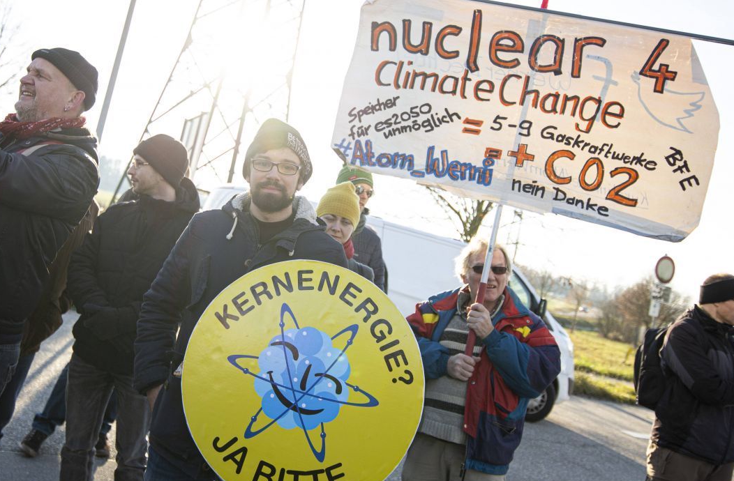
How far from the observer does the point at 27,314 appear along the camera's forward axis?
2.41m

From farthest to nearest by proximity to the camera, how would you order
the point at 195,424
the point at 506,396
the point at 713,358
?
the point at 713,358 > the point at 506,396 > the point at 195,424

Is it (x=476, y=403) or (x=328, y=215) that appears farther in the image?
(x=328, y=215)

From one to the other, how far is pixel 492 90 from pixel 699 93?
0.90m

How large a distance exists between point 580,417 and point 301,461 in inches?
373

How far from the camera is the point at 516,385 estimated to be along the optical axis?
9.29 ft

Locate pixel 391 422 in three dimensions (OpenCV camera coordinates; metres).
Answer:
(0.08, 0.59, 2.08)

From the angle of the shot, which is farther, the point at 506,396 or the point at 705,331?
the point at 705,331

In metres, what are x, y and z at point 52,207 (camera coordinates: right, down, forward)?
(-1.15, -0.12, 2.28)

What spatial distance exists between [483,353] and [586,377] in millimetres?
12792

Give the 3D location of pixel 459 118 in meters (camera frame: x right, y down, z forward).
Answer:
(0.43, -0.56, 2.97)

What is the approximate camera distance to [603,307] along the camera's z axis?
54137 mm

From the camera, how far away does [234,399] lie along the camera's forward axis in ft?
6.66

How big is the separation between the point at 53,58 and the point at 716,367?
3687mm

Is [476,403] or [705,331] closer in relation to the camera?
[476,403]

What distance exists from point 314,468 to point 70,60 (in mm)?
1875

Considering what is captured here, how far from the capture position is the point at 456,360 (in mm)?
2804

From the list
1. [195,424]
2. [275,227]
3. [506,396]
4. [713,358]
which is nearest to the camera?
[195,424]

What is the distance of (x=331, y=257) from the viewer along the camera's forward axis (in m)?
2.34

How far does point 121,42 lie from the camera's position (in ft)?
41.0

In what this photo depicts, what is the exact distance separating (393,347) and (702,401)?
2426 millimetres

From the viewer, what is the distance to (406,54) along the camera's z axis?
9.83ft

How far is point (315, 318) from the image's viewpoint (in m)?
2.11
